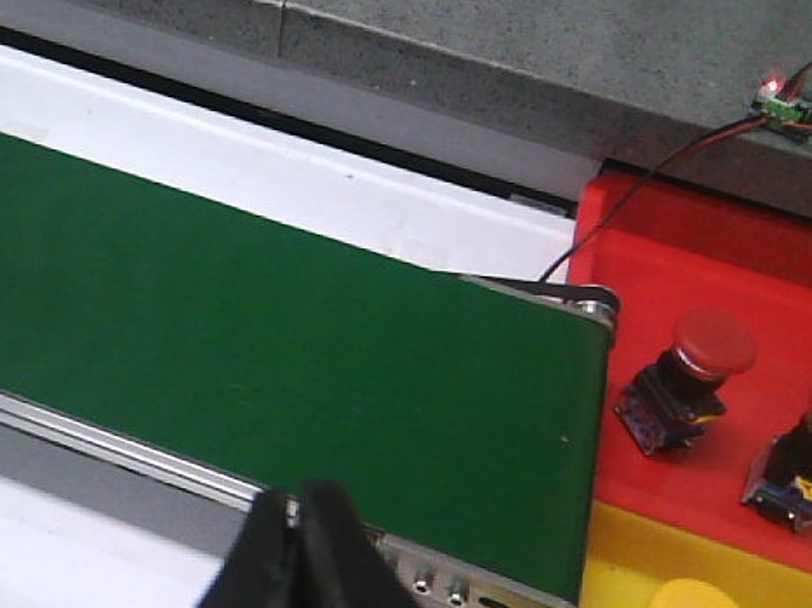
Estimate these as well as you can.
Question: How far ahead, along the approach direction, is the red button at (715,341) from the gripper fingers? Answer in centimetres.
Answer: 28 centimetres

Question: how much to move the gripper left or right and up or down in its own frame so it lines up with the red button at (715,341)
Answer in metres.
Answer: 0.19 metres to the right, 0.08 metres down

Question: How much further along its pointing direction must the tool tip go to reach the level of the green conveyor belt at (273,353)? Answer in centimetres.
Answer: 25 centimetres

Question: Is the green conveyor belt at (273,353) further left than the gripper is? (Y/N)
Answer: Y

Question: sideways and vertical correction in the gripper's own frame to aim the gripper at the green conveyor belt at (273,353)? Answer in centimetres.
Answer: 1 centimetre to the left; 8 centimetres down

